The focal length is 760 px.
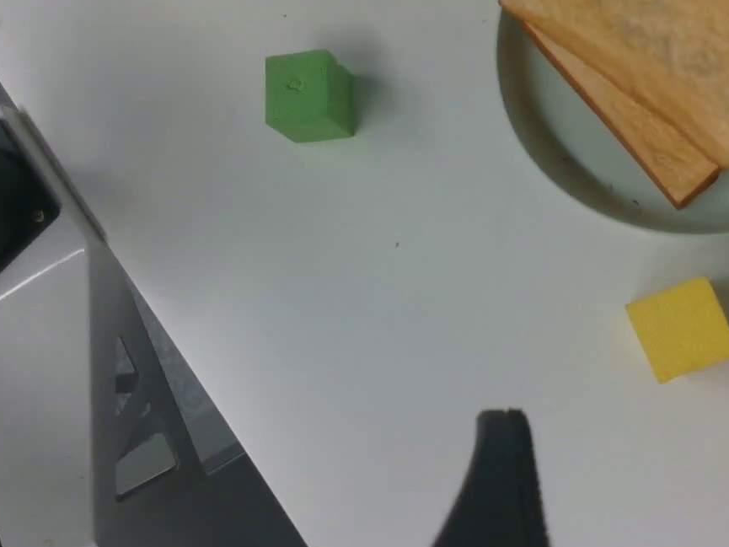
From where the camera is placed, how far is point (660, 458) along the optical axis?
339mm

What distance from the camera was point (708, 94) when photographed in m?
0.29

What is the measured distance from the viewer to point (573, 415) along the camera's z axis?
0.35m

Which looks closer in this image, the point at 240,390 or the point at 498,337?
the point at 498,337

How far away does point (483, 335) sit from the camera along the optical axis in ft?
1.23

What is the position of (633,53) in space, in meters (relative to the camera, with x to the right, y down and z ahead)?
(0.107, -0.087, 0.300)

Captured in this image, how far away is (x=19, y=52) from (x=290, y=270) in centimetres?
24.0

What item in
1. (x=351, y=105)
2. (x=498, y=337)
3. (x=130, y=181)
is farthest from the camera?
(x=130, y=181)

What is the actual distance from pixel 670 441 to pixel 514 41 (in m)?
0.20

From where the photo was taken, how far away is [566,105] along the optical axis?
1.212ft

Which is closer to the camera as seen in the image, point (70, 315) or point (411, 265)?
point (411, 265)

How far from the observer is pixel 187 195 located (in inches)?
17.51

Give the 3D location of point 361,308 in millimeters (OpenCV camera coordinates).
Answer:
(-2, 18, 399)

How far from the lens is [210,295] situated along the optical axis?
0.43m

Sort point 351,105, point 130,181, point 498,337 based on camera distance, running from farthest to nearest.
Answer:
point 130,181
point 351,105
point 498,337

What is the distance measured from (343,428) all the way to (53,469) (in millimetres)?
203

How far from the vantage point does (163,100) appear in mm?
458

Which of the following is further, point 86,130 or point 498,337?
point 86,130

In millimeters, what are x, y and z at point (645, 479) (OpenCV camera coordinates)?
(127, 93, 340)

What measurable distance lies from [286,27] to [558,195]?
182 millimetres

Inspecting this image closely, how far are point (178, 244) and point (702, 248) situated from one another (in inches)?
10.99

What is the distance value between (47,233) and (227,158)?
4.68 inches

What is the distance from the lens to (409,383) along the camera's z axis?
1.262ft
